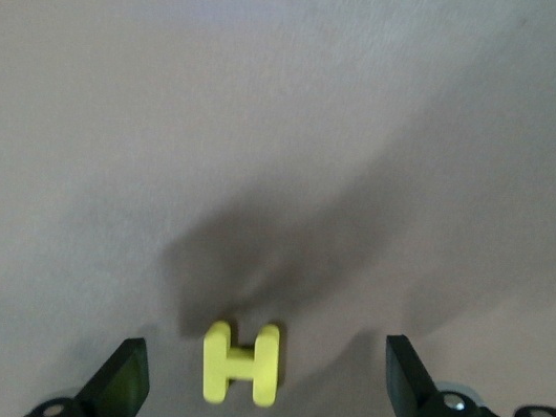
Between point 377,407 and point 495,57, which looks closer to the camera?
point 495,57

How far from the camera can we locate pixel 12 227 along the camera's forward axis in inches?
6.56

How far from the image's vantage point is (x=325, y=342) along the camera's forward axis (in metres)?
0.167

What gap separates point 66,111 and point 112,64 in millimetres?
26

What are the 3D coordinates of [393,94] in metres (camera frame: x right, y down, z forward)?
(0.042, -0.041, 0.144)

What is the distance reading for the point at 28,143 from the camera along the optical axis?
0.159 meters

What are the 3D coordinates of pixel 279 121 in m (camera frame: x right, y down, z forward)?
(0.001, -0.032, 0.149)

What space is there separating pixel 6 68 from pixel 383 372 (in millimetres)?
189

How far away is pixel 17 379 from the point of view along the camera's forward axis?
0.181m

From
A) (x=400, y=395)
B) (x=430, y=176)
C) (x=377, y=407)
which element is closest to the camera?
(x=400, y=395)

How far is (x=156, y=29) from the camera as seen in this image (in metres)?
0.146

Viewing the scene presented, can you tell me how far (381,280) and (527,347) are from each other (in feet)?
0.218

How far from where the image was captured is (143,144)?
0.155 meters

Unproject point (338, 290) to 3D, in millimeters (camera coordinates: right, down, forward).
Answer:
(24, 33, 162)

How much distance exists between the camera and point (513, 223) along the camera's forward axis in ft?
0.495

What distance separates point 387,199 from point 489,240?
4.3cm

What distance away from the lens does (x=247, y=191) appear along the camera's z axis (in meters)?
0.156

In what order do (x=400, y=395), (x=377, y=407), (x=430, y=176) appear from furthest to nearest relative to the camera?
(x=377, y=407)
(x=430, y=176)
(x=400, y=395)

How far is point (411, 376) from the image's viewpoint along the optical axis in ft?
0.389

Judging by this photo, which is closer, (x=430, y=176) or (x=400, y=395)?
(x=400, y=395)

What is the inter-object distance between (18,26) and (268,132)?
10.0cm

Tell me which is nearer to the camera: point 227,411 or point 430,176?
point 430,176
